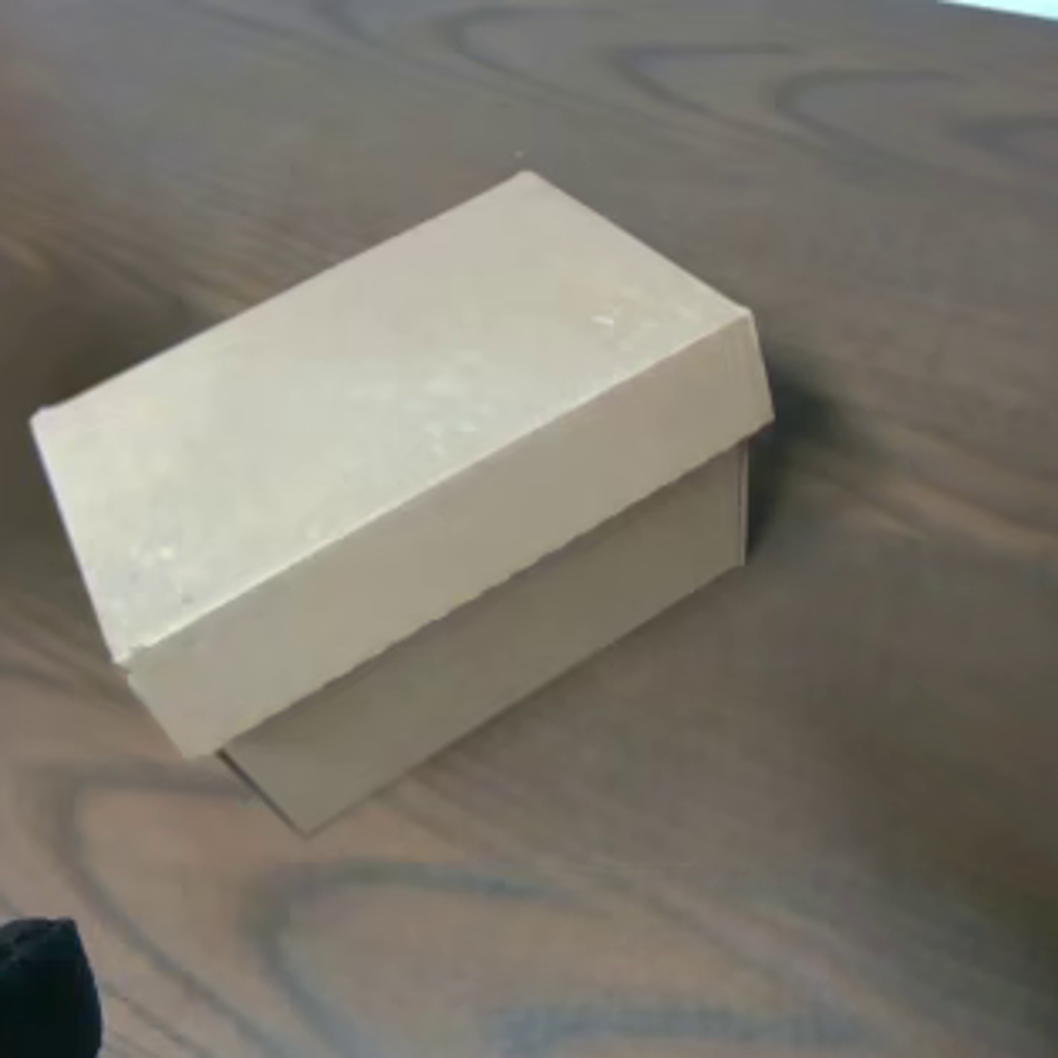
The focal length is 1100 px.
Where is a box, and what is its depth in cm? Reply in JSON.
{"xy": [399, 486], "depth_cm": 29.2}
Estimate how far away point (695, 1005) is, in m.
0.342
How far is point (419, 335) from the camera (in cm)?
33.7
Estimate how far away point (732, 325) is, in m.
0.311
